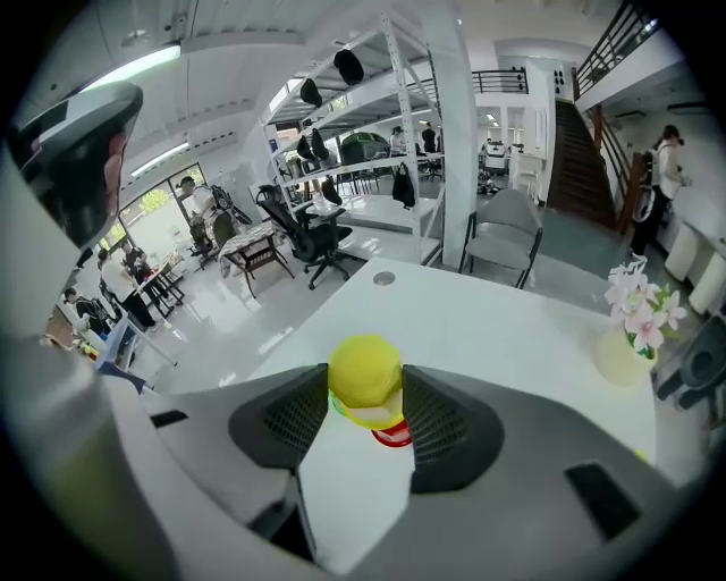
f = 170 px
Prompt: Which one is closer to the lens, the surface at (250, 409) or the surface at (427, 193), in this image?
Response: surface at (250, 409)

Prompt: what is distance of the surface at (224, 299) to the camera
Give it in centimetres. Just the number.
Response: 211.0

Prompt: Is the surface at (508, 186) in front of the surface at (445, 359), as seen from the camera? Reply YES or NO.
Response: NO

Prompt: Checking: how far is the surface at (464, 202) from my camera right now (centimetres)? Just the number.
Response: 117.2

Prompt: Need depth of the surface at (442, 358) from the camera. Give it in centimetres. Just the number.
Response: 26.0

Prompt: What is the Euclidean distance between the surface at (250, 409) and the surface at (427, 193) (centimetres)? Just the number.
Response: 393.7

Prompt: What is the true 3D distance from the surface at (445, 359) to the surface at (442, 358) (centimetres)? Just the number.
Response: 0.4

